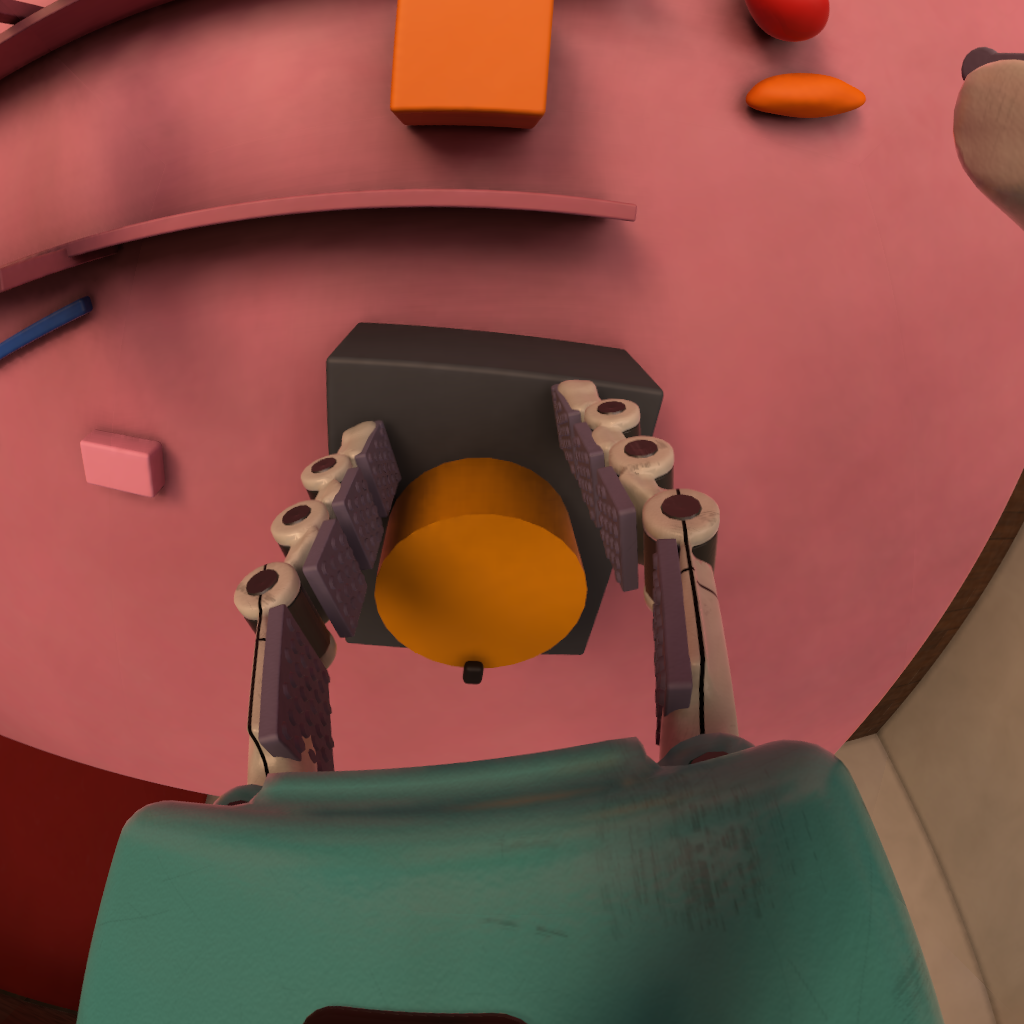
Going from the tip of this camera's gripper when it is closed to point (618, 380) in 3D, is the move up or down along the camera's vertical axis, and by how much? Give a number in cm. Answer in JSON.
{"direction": "up", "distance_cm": 2.7}

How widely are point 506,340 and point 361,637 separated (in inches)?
5.47

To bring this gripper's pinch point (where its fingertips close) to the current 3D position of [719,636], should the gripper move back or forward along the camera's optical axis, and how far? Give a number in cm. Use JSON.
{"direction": "back", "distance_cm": 7.2}

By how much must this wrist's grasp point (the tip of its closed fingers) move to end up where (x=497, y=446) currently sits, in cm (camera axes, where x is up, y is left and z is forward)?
(0.6, -0.7, 2.0)

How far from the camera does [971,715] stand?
1.566 metres

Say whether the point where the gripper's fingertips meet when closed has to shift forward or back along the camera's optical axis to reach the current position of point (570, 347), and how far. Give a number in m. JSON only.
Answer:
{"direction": "forward", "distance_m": 0.040}

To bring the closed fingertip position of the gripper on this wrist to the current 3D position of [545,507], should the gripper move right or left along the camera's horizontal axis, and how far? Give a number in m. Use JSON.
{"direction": "right", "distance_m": 0.022}

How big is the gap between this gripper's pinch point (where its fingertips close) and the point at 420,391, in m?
0.029

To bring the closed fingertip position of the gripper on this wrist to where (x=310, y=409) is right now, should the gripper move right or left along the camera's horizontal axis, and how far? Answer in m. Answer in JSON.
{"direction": "left", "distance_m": 0.075}

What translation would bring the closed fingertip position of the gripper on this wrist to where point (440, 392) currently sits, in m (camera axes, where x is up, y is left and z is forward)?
(0.022, 0.011, 0.008)

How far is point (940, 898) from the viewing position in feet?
4.342

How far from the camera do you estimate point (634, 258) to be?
180mm

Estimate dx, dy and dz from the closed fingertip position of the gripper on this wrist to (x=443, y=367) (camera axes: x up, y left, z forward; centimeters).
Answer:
(2.8, 0.9, 0.3)

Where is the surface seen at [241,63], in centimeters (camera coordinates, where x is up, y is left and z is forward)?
(16.9, 10.2, 12.1)

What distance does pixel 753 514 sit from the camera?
25.5cm

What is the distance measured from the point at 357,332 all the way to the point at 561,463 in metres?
0.088

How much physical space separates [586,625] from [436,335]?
13.5 cm

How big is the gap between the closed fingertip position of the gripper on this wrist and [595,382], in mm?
47

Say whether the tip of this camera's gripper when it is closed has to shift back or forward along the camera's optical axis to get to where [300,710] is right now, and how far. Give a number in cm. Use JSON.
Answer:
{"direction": "back", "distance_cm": 7.0}

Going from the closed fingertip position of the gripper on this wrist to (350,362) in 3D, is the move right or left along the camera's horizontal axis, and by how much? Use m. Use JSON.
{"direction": "left", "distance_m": 0.038}
